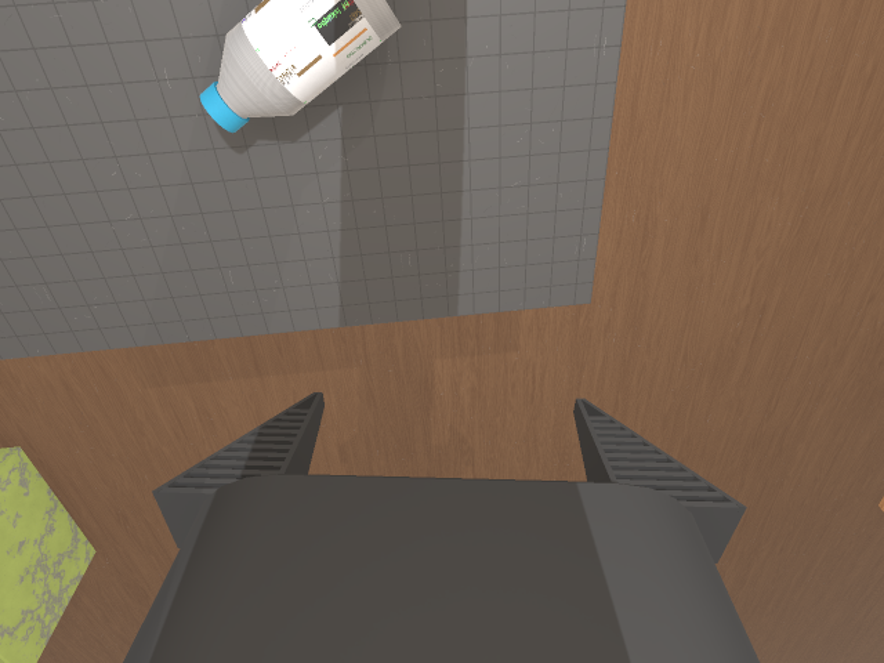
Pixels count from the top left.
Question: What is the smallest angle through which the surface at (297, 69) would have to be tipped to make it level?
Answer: ~22°

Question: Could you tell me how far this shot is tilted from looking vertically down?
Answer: ~33°

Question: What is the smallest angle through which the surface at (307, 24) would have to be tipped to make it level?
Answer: ~7°

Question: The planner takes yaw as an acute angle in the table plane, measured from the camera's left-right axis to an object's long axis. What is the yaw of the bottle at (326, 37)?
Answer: ~34°

